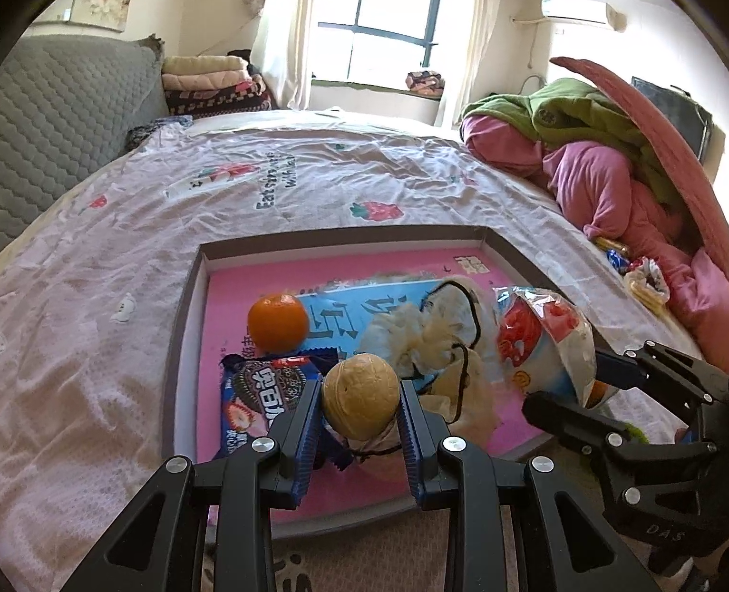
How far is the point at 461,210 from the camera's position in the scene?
42.5cm

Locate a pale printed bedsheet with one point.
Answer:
[105, 282]

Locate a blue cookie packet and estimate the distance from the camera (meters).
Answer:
[265,391], 0.133 meters

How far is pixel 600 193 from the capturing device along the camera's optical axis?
464mm

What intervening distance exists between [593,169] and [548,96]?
0.34 metres

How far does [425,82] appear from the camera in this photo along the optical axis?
89.53 inches

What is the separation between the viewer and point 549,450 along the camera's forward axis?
0.14 metres

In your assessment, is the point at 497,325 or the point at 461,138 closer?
the point at 497,325

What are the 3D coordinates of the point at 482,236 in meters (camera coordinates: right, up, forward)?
(0.135, 0.069, 0.314)

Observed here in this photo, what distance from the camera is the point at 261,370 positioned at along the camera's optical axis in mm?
140

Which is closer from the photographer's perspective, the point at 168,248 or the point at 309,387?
the point at 309,387

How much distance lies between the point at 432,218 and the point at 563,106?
2.124 ft

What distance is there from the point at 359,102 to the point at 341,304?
9.138 feet

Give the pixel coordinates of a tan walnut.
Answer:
(361, 395)

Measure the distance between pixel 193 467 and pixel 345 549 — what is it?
0.272ft

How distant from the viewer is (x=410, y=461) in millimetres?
78

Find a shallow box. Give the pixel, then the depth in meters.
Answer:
[186, 314], 0.171 meters

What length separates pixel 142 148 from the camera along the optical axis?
0.52 meters

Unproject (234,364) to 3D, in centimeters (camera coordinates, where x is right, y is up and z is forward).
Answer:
(-7.0, -3.6, 14.4)

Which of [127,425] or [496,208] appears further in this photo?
[496,208]

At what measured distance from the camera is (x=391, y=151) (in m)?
0.61
